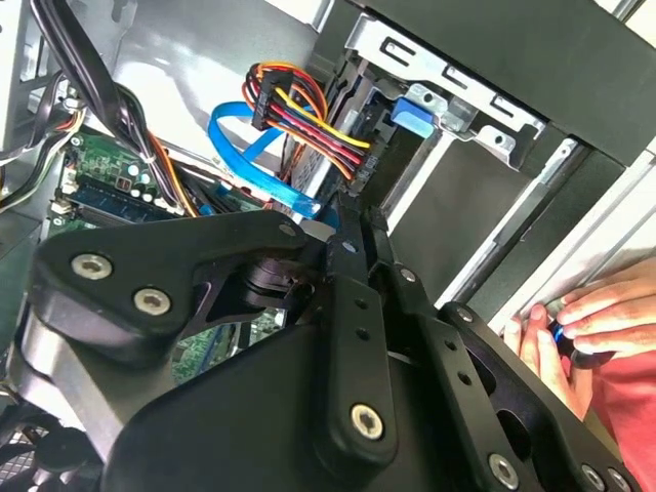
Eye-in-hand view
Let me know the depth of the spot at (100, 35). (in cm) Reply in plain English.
The spot at (100, 35) appears at a camera distance of 22 centimetres.
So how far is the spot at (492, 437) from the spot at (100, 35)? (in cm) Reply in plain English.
The Euclidean distance from the spot at (492, 437) to the spot at (100, 35) measures 26 centimetres.
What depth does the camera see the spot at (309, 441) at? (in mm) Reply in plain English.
The spot at (309, 441) is at a depth of 66 millimetres.
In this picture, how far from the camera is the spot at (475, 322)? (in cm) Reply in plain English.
The distance from the camera to the spot at (475, 322) is 12 centimetres.
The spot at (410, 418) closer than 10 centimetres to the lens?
Yep.
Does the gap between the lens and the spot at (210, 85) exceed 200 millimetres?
Yep.
